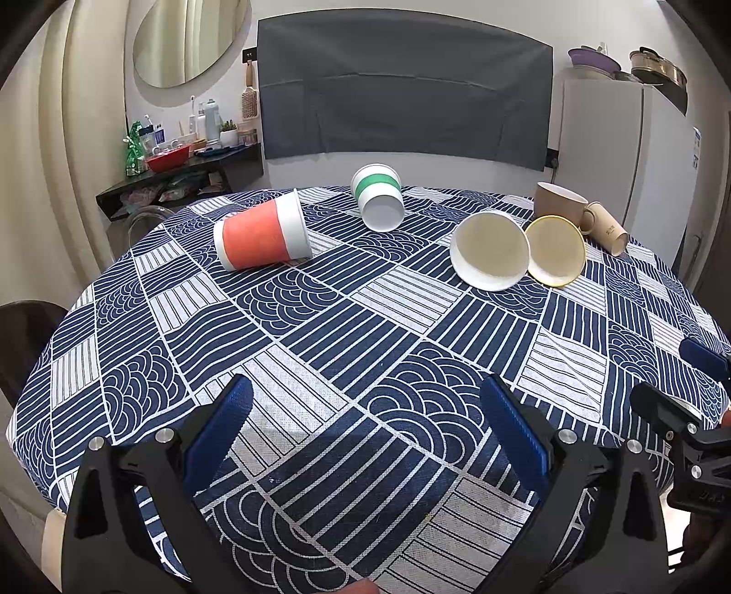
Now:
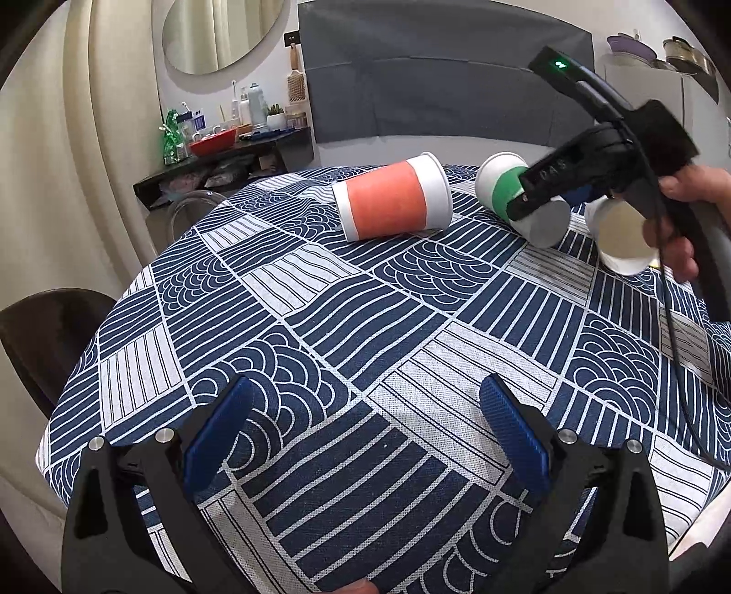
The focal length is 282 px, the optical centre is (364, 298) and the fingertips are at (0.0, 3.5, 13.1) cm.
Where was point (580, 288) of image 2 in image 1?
[428, 315]
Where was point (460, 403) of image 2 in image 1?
[251, 409]
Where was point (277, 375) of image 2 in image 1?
[149, 376]
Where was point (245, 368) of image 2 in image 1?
[134, 370]
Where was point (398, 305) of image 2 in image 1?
[240, 329]
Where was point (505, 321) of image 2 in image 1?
[320, 346]
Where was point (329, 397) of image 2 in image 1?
[174, 393]
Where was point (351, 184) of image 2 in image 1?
[226, 223]
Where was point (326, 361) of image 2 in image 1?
[180, 368]
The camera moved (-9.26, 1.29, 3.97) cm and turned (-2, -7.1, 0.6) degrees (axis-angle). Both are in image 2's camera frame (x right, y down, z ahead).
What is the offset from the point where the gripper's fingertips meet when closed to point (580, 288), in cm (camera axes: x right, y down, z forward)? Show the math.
Same point in image 1: (428, 315)
Lens distortion: too large to triangulate
Estimated depth ≈ 17.5 cm
Right of the camera ≈ 17.1 cm
Down from the camera ≈ -0.8 cm
Offset = (right, down, depth) - fingertips = (17.1, -0.8, 17.5) - (0.0, 3.5, 13.1) = (17.1, -4.3, 4.4) cm
Between the fingers? no
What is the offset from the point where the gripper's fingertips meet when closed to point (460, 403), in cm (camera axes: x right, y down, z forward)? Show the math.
Same point in image 1: (251, 409)
Lens distortion: too large to triangulate
Estimated depth ≈ 12.0 cm
Right of the camera ≈ 4.5 cm
Down from the camera ≈ 4.9 cm
Offset = (right, down, depth) - fingertips = (4.5, 4.9, 12.0) - (0.0, 3.5, 13.1) = (4.5, 1.4, -1.1) cm
Between the fingers? maybe
